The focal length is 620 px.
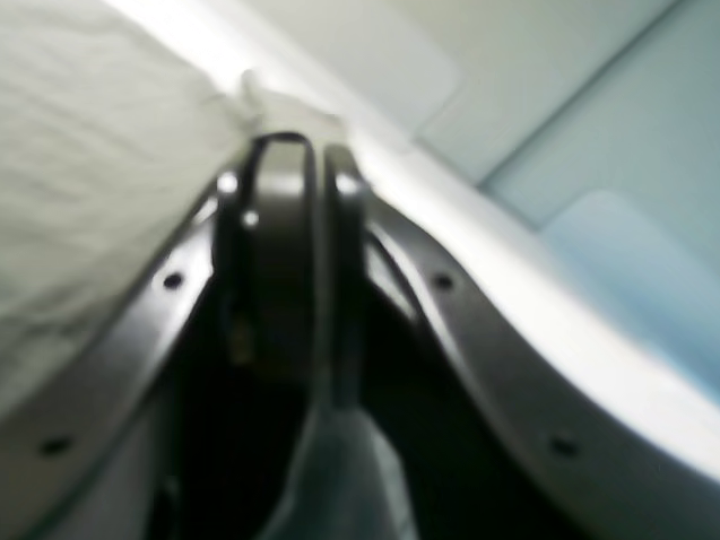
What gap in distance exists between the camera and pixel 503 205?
809 mm

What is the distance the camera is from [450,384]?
0.240 ft

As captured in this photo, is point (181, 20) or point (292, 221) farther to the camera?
point (181, 20)

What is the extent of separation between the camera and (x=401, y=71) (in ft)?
2.329

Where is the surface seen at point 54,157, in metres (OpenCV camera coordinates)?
(-0.167, -0.062, 0.322)

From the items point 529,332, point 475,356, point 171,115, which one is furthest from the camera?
point 529,332

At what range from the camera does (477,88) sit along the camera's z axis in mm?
722

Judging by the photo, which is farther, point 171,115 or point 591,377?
point 591,377

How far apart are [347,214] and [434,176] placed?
2.098 feet

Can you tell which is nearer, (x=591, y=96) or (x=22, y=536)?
(x=22, y=536)

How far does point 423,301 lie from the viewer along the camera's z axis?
0.083 m

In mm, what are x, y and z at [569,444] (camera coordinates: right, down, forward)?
(20, 17, 63)

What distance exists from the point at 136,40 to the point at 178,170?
0.144 meters

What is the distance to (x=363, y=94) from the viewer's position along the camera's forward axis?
726 millimetres

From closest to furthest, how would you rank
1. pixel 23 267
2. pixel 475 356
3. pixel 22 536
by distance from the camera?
pixel 22 536
pixel 475 356
pixel 23 267

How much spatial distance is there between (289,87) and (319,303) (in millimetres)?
551

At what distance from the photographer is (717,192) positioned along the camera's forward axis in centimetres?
77.4

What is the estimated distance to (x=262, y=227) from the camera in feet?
0.310

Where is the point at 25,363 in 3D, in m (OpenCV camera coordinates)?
(-0.135, 0.038, 0.240)

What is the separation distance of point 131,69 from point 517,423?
43.7 cm

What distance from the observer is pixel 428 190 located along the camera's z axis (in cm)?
68.5

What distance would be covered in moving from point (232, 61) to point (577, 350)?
0.442 m

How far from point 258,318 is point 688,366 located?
35.64 inches
